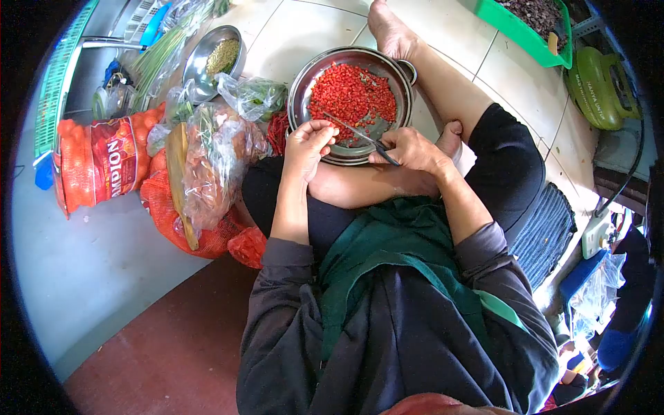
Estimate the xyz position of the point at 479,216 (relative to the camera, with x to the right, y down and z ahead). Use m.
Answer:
(0.224, 0.004, 0.284)

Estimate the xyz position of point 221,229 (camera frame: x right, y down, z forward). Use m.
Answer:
(-0.336, 0.045, 0.541)

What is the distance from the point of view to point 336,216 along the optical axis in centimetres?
43.8

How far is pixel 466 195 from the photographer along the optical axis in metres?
0.289

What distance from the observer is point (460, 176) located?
297 mm

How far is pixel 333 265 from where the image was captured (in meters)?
0.381

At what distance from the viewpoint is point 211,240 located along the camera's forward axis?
529 millimetres

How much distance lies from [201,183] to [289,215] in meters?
0.230

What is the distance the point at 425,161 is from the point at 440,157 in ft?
0.090

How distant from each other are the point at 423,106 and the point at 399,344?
1.536 feet

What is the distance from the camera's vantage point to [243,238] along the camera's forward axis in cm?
55.9

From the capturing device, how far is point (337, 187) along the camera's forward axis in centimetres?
42.4

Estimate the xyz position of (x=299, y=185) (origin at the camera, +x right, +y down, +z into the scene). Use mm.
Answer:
(-65, -47, 349)

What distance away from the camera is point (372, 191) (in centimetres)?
43.7

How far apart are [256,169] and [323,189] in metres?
0.194

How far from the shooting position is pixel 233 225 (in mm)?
557
